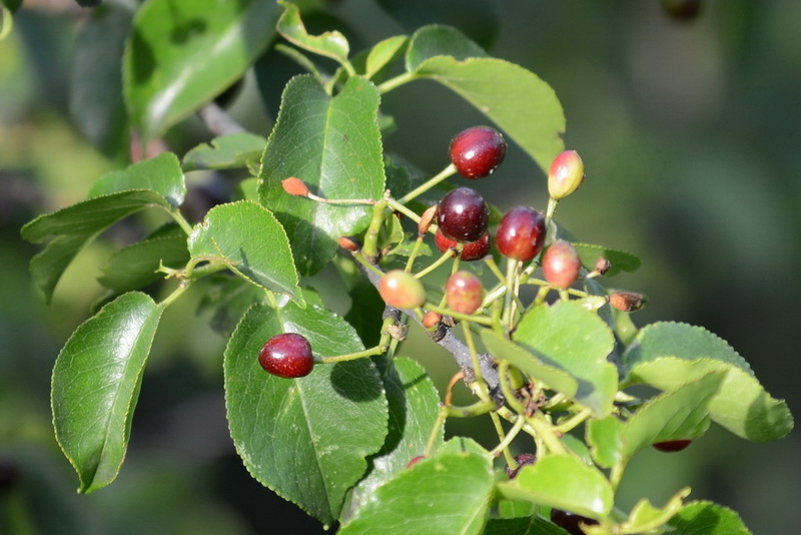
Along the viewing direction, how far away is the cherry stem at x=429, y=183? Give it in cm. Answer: 22.2 cm.
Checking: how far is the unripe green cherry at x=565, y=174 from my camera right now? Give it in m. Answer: Its depth is about 0.216 m.
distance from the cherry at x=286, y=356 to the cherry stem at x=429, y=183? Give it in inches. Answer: It's about 1.5 in.
